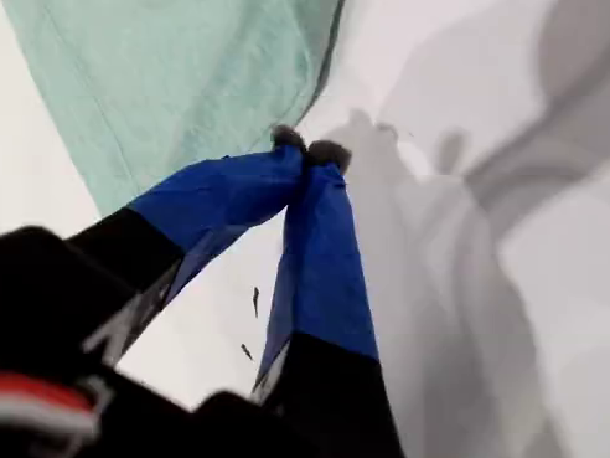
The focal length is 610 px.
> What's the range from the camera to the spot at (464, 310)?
Approximately 18.6 centimeters
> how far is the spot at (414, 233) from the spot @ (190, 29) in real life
Approximately 12.2 centimeters
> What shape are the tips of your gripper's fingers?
small and rounded
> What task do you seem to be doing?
handling or folding a cloth
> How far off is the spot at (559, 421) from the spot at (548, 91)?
Approximately 9.2 centimeters
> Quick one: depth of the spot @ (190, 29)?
Approximately 23.8 centimeters
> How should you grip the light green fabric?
pinch it gently by an edge or corner
